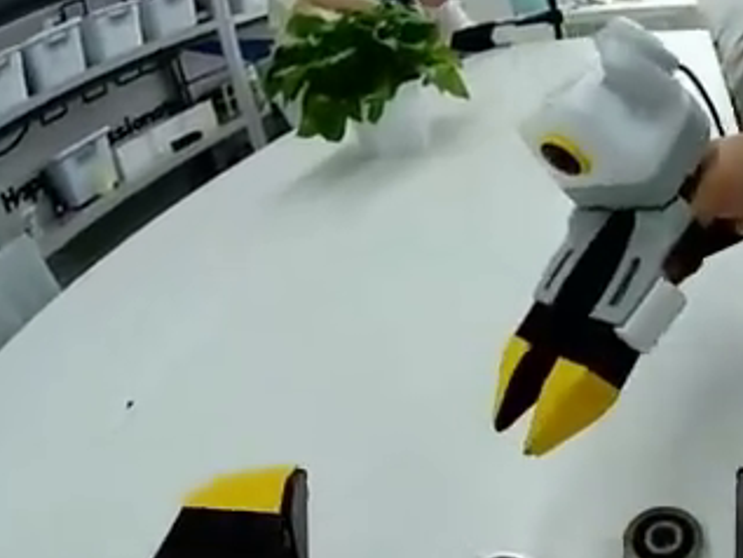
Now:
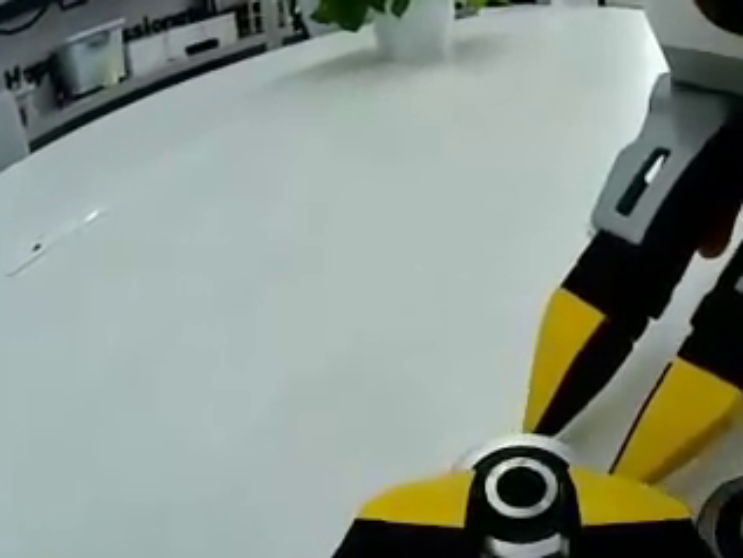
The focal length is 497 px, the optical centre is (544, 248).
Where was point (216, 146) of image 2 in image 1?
[252, 283]
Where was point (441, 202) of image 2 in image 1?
[452, 330]
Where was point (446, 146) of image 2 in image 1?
[445, 269]
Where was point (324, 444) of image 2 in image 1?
[419, 521]
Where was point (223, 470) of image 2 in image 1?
[362, 548]
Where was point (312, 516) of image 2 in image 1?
out of view
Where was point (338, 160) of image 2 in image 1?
[363, 294]
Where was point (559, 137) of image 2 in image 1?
[531, 244]
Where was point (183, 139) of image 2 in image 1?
[217, 275]
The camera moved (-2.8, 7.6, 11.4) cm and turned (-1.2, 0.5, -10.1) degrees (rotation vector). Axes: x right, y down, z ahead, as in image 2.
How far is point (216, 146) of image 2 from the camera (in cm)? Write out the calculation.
Match in image 1: (252, 283)
Lens distortion: too large to triangulate
Depth ≈ 44.0 cm
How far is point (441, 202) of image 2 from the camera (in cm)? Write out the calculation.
Match in image 1: (452, 330)
Lens distortion: small
Corrected for the turn = (452, 330) rotated by (1.2, -0.5, 10.1) degrees = (436, 302)
Shift in y = 302 - 202 = 100 px
Pixels from centre = 302 - 248 = 54 px
Depth = (focal length × move down - pixels from centre × move ahead) / shift = (497 × 7.6 - 54 × 11.4) / 100 = (3777.2 - 615.6) / 100 = 3161.6 / 100 = 31.6 cm
